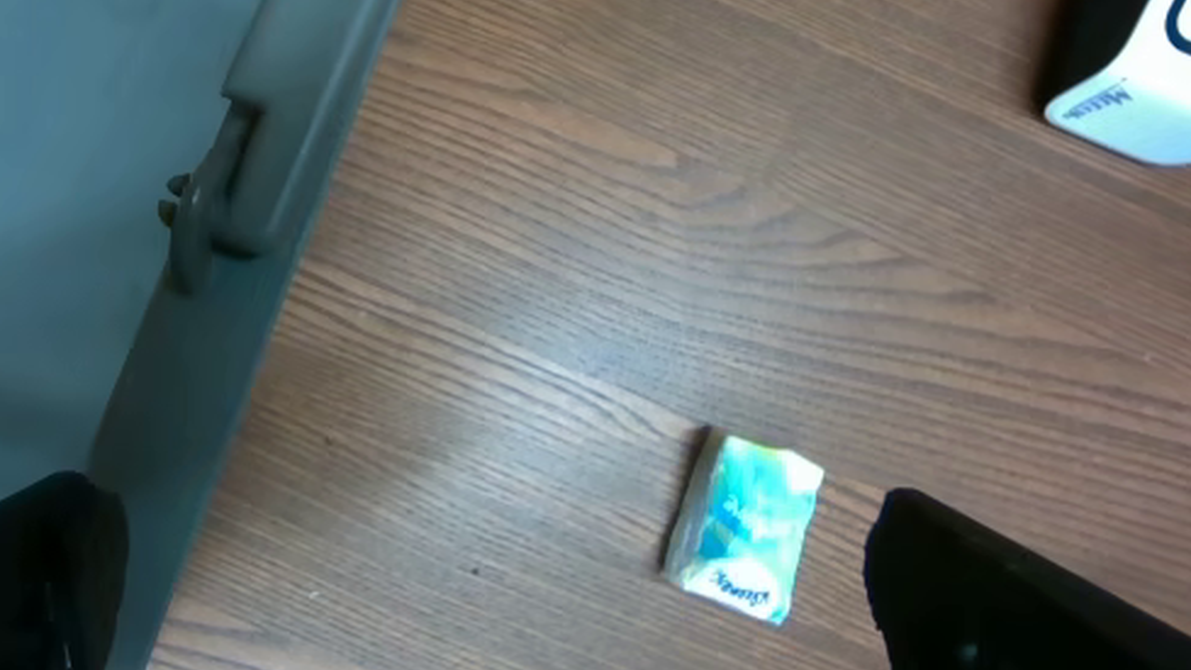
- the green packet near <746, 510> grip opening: 53 mm.
